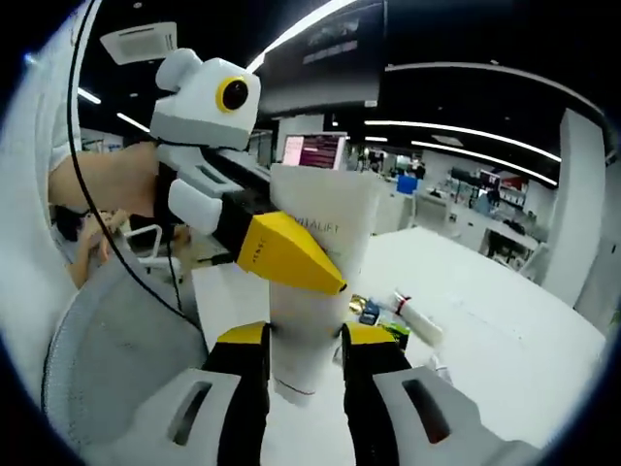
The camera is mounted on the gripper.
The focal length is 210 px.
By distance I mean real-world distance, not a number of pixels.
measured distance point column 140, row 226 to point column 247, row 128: 151.7 centimeters
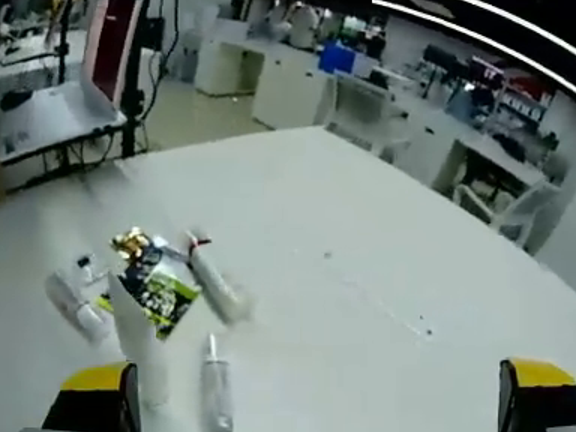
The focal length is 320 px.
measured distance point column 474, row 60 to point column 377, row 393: 527.8 centimeters
